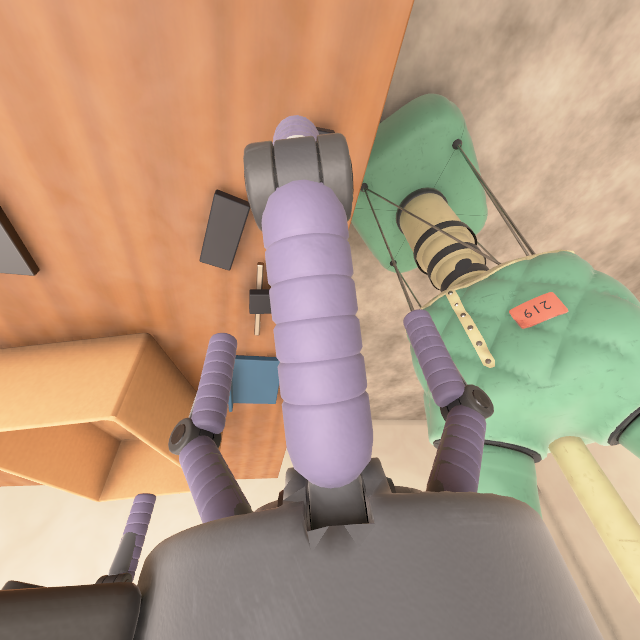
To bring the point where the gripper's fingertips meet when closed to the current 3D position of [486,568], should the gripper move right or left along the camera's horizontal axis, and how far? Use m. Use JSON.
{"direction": "right", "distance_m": 0.023}

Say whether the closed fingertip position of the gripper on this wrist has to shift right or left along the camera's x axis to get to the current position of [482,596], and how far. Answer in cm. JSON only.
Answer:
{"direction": "right", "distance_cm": 2.1}

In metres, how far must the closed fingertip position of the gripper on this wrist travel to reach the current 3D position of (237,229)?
0.21

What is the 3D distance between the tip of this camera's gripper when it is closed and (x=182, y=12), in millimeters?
222

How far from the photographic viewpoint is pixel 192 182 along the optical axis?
0.913 feet

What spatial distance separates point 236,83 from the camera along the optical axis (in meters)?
0.23

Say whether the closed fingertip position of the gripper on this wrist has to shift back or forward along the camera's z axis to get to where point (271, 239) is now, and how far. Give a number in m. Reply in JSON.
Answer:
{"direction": "back", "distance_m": 0.088}

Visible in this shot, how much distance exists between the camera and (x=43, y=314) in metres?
0.38

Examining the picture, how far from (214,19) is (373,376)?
84.31 inches

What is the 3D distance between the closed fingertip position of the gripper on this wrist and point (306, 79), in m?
0.20

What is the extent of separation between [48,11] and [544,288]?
0.62 m

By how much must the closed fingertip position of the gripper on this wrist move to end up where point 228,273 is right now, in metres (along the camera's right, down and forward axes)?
(-0.110, -0.041, 0.227)

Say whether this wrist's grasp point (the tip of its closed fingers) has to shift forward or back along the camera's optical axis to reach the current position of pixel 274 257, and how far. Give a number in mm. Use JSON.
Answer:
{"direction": "back", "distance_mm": 89}

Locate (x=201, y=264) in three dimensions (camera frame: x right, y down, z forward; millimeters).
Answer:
(-140, -66, 346)

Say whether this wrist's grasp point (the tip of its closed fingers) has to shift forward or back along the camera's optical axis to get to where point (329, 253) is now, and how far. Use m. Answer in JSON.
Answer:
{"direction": "back", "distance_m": 0.090}

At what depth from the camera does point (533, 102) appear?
0.98 m

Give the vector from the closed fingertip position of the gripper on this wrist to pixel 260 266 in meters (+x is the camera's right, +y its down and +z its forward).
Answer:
(-0.068, -0.047, 0.213)

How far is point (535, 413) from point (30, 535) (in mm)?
2770

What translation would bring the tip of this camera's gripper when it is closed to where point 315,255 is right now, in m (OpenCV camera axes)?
(0.002, 0.007, -0.091)

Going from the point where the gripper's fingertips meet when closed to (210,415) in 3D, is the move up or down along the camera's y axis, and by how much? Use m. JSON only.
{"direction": "down", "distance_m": 0.054}
